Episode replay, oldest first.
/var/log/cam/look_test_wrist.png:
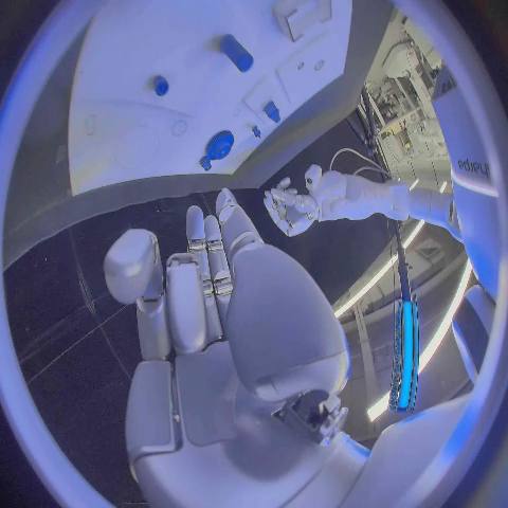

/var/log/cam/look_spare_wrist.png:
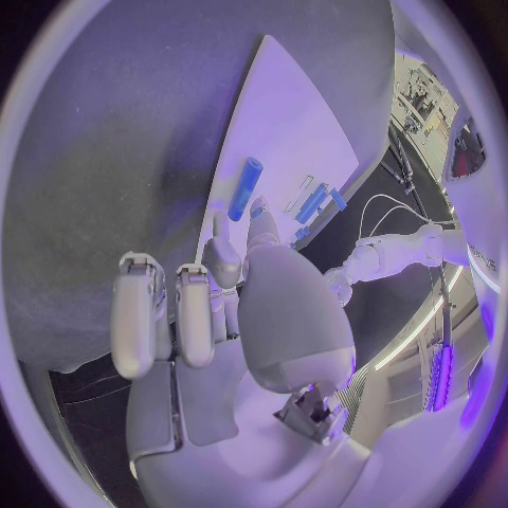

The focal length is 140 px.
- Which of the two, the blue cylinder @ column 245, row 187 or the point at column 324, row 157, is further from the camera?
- the point at column 324, row 157
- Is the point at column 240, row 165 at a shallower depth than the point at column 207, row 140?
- no
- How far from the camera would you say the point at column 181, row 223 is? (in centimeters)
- 12.2 cm
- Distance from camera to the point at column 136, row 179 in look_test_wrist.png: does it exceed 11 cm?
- yes
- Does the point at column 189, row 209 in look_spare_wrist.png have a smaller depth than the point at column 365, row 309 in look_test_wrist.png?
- yes
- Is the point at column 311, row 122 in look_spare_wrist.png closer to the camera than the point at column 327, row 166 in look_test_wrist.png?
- yes
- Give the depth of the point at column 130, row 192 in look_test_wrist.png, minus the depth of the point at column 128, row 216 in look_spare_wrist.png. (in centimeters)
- 11.2 cm
